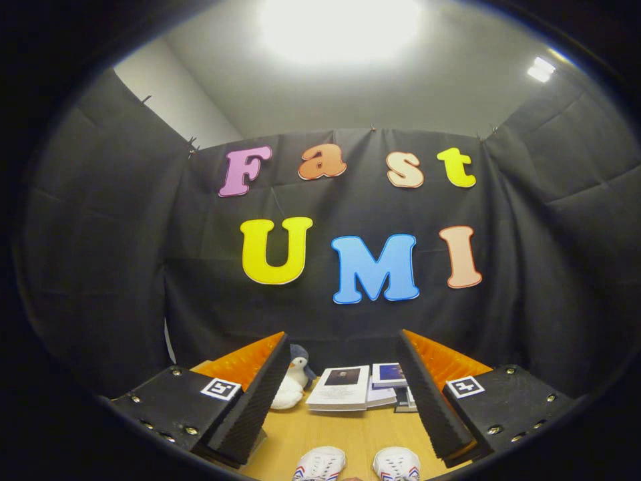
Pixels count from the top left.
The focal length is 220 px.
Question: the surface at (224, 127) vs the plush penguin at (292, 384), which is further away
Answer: the surface at (224, 127)

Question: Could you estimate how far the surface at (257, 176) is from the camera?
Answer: 111.0 centimetres

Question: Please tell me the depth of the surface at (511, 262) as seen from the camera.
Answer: 66.0 centimetres

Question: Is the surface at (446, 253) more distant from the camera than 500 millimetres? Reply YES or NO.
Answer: YES

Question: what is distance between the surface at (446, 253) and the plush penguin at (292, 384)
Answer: 82.9 centimetres

